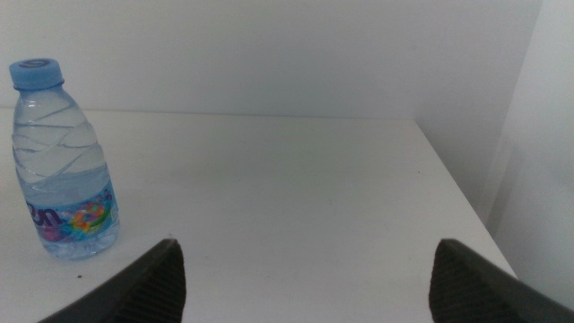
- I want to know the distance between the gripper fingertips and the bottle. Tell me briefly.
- approx 26.0 cm
